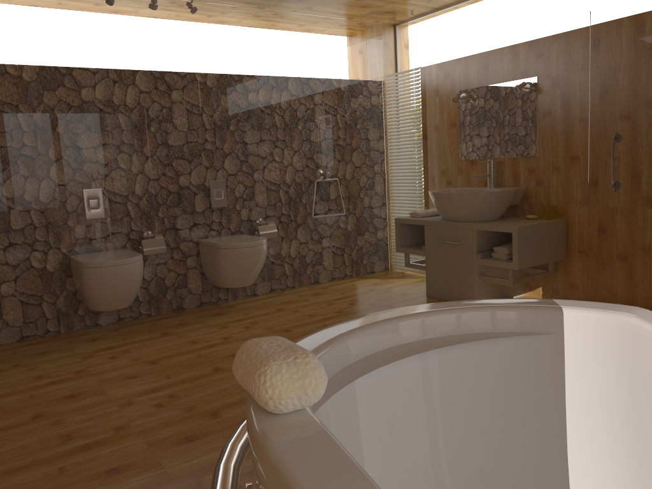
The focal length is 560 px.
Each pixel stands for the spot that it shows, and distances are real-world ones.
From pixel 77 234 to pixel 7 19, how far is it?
53.2 inches

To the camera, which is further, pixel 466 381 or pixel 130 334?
pixel 130 334

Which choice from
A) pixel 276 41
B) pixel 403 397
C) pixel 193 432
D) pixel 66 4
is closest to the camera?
pixel 403 397

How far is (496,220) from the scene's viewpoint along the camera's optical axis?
150 inches

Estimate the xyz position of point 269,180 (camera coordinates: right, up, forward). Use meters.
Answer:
(-0.44, 0.50, 4.45)

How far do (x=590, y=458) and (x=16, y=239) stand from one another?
3440 mm

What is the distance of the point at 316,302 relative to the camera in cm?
418

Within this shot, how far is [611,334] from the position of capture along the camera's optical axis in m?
1.11

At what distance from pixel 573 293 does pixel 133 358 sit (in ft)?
9.12

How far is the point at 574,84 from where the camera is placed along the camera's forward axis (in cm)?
354

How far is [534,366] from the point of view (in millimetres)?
1188

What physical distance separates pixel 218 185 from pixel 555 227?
237 centimetres

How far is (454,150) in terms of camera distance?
4.42 metres

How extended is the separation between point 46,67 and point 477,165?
302 centimetres

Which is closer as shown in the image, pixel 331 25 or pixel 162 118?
pixel 162 118

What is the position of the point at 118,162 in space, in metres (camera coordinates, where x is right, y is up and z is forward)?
(-1.40, 0.55, 3.80)

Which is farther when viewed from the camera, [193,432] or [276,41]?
[276,41]

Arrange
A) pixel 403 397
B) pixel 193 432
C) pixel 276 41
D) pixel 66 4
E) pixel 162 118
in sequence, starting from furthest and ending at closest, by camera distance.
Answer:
pixel 276 41 > pixel 162 118 > pixel 66 4 > pixel 193 432 > pixel 403 397

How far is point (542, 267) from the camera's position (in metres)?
3.89

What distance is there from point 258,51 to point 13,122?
5.86ft

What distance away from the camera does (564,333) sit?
1.16 m

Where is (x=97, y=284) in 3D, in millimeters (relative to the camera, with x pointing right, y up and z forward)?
(-1368, -238, 3374)

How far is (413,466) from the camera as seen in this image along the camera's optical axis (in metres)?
1.15
